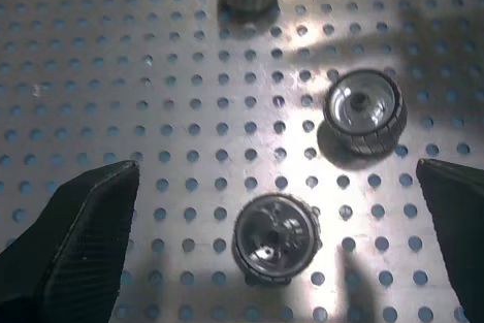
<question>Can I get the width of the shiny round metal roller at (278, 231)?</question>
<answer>~3.7 cm</answer>
